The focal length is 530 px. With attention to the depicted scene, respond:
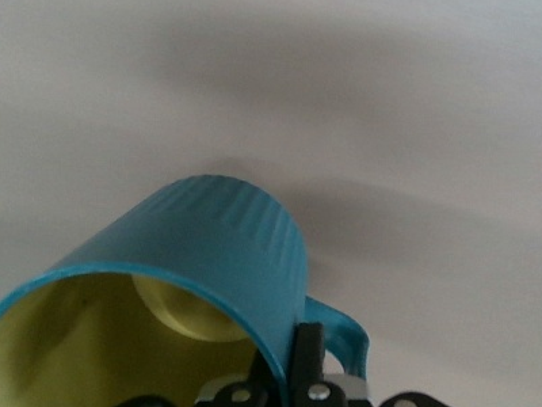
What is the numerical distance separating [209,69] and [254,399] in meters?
0.16

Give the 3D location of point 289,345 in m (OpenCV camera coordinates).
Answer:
(0.005, 0.036, 0.140)

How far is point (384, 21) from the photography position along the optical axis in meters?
0.21

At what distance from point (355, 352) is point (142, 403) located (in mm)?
90

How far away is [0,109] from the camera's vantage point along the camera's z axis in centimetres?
26.8

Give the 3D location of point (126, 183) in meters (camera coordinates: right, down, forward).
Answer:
(-0.070, -0.010, 0.265)

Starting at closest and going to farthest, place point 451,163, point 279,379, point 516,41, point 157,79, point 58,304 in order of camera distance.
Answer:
point 279,379, point 58,304, point 516,41, point 451,163, point 157,79

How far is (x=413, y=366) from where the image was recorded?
0.26 m

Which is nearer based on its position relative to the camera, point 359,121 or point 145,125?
point 359,121

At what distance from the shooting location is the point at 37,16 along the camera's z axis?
24.6 cm

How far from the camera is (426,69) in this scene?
8.32 inches

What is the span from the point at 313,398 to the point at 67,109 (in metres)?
0.20

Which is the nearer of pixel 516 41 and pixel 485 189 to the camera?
pixel 516 41

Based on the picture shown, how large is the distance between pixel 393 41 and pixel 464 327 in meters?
0.14

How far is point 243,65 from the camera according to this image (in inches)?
9.07

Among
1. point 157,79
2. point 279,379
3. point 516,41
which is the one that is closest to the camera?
point 279,379

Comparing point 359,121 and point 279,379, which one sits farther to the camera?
point 359,121

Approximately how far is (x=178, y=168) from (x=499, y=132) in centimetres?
14.8

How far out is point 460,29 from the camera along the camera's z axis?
0.20m

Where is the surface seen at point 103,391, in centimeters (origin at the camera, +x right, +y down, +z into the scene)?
(-5.5, 6.2, 18.5)

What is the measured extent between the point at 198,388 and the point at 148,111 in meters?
0.12

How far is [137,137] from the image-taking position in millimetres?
255

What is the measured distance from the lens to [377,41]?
0.21 meters
